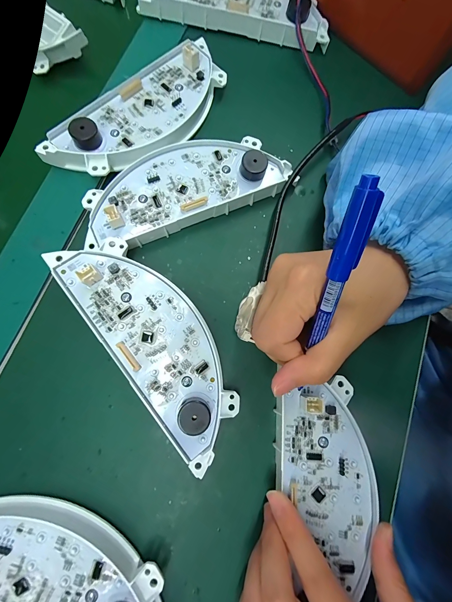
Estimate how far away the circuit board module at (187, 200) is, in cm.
22.0
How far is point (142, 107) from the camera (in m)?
0.208
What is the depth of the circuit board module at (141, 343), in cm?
19.0
